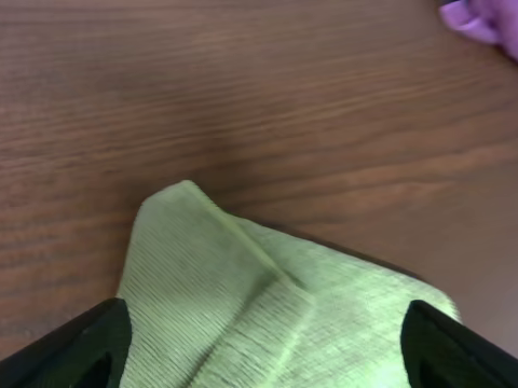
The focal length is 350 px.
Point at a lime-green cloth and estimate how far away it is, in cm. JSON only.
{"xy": [262, 312], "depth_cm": 18.0}
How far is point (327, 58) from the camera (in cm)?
28.1
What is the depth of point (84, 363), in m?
0.074
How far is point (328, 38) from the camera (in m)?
0.290
